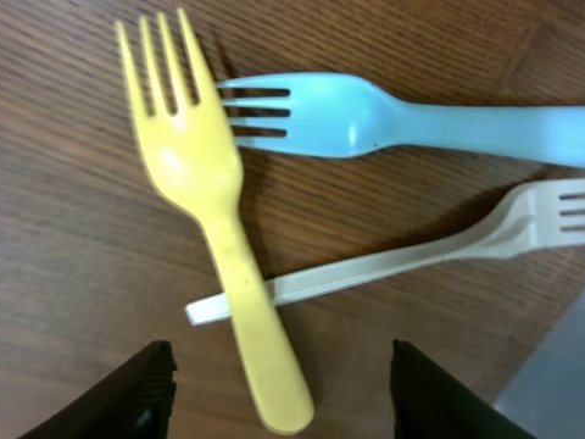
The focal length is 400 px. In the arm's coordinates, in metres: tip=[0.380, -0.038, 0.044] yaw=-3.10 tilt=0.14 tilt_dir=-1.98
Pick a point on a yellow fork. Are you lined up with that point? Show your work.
Yellow fork: at (184, 135)
Going straight down, the gripper lands at: (273, 264)
Error right in the image ≈ -0.024 m
Error up in the image ≈ 0.050 m
Image right, in the arm's axes = (cos(yaw), sin(yaw)) = (cos(-3.10), sin(-3.10)) = (-0.999, -0.042)
Image up, in the arm's axes = (-sin(yaw), cos(yaw)) = (0.042, -0.999)
Move = error right × image right + error up × image up = -0.024 × (-0.999, -0.042) + 0.050 × (0.042, -0.999) = (0.026, -0.049) m
New position = tip + move = (0.380, -0.038) + (0.026, -0.049) = (0.406, -0.087) m
Distance to move = √(0.026² + (-0.049)²) = 0.055 m
Lined up (within 0.02 m)? 0.055 ≥ 0.02, so no
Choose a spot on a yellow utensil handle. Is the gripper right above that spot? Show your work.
Yellow utensil handle: at (274, 376)
Going straight down, the gripper lands at: (273, 264)
Error right in the image ≈ 0.000 m
Error up in the image ≈ -0.041 m
Image right, in the arm's axes = (cos(yaw), sin(yaw)) = (cos(-3.10), sin(-3.10)) = (-0.999, -0.042)
Image up, in the arm's axes = (-sin(yaw), cos(yaw)) = (0.042, -0.999)
Move = error right × image right + error up × image up = 0.000 × (-0.999, -0.042) + (-0.041) × (0.042, -0.999) = (-0.002, 0.041) m
New position = tip + move = (0.380, -0.038) + (-0.002, 0.041) = (0.378, 0.003) m
Distance to move = √((-0.002)² + 0.041²) = 0.041 m
Lined up (within 0.02 m)? 0.041 ≥ 0.02, so no
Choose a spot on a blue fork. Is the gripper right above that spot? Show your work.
Blue fork: at (347, 121)
Going straight down, the gripper lands at: (273, 264)
Error right in the image ≈ 0.024 m
Error up in the image ≈ 0.052 m
Image right, in the arm's axes = (cos(yaw), sin(yaw)) = (cos(-3.10), sin(-3.10)) = (-0.999, -0.042)
Image up, in the arm's axes = (-sin(yaw), cos(yaw)) = (0.042, -0.999)
Move = error right × image right + error up × image up = 0.024 × (-0.999, -0.042) + 0.052 × (0.042, -0.999) = (-0.022, -0.053) m
New position = tip + move = (0.380, -0.038) + (-0.022, -0.053) = (0.358, -0.091) m
Distance to move = √((-0.022)² + (-0.053)²) = 0.057 m
Lined up (within 0.02 m)? 0.057 ≥ 0.02, so no
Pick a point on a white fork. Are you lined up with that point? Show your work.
White fork: at (540, 220)
Going straight down, the gripper lands at: (273, 264)
Error right in the image ≈ 0.097 m
Error up in the image ≈ 0.018 m
Image right, in the arm's axes = (cos(yaw), sin(yaw)) = (cos(-3.10), sin(-3.10)) = (-0.999, -0.042)
Image up, in the arm's axes = (-sin(yaw), cos(yaw)) = (0.042, -0.999)
Move = error right × image right + error up × image up = 0.097 × (-0.999, -0.042) + 0.018 × (0.042, -0.999) = (-0.096, -0.022) m
New position = tip + move = (0.380, -0.038) + (-0.096, -0.022) = (0.284, -0.060) m
Distance to move = √((-0.096)² + (-0.022)²) = 0.098 m
Lined up (within 0.02 m)? 0.098 ≥ 0.02, so no
